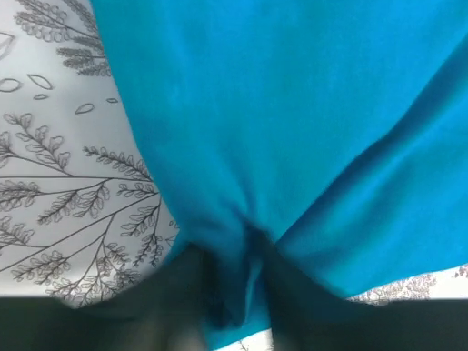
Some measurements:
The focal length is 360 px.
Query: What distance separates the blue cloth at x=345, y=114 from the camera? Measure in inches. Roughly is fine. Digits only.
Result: 6
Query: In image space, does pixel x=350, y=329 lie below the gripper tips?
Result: yes
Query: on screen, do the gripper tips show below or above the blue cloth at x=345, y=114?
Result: below
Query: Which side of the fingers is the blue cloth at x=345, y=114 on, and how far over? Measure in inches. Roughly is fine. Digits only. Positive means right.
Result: 2
